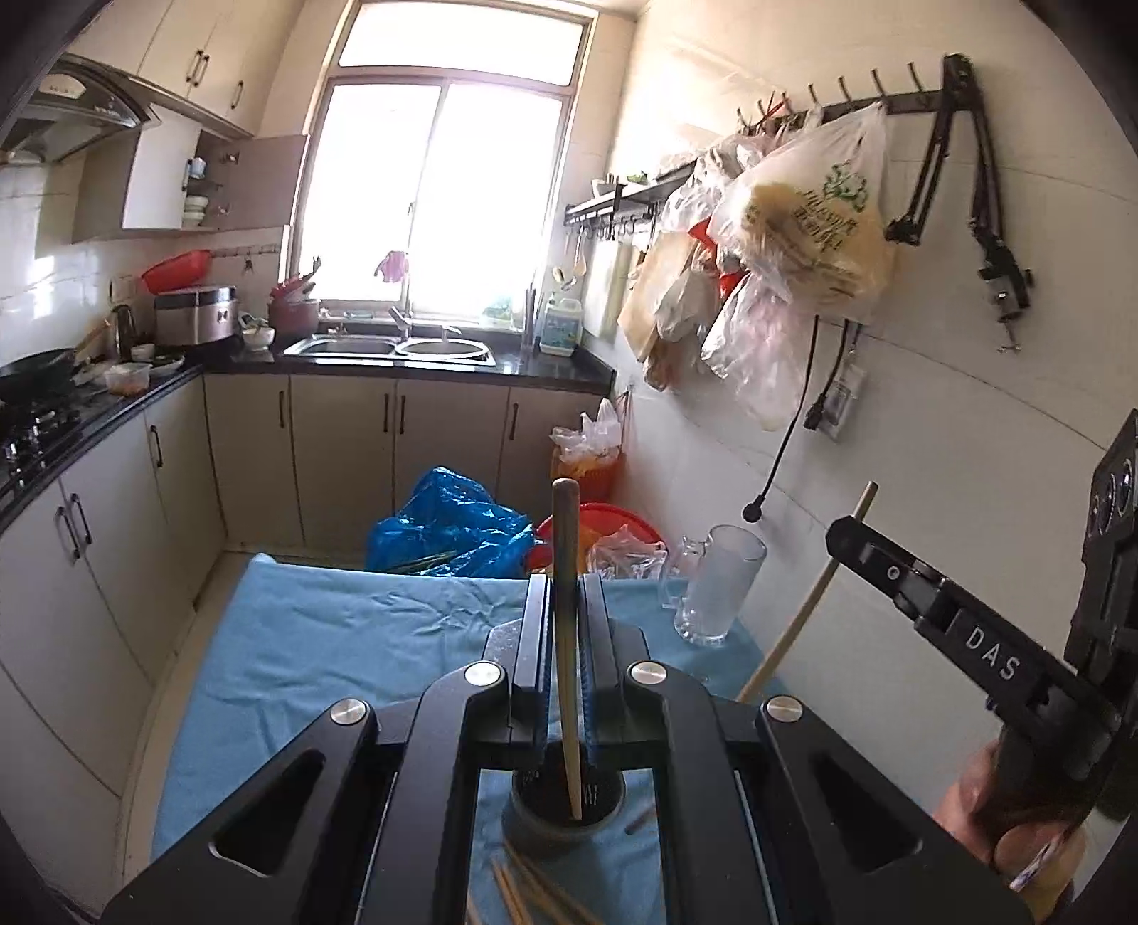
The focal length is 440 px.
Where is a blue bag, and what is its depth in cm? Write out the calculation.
Position in the image: (449, 527)
Edge pixels: (387, 518), (532, 527)
Size in pixels = √((532 - 387)² + (527 - 518)²) = 145 px
Physical size ≈ 28.9 cm
Depth = focal length · physical size / size in pixels = 440 · 28.9 / 145 = 87.7 cm
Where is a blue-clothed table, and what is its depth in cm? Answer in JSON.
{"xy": [321, 641], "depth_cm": 42.2}
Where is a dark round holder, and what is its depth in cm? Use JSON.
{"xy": [541, 826], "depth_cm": 22.6}
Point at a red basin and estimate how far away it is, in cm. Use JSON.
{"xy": [605, 520], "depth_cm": 104.1}
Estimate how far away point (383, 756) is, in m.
0.062
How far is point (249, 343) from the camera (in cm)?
122.0
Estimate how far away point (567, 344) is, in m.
1.787
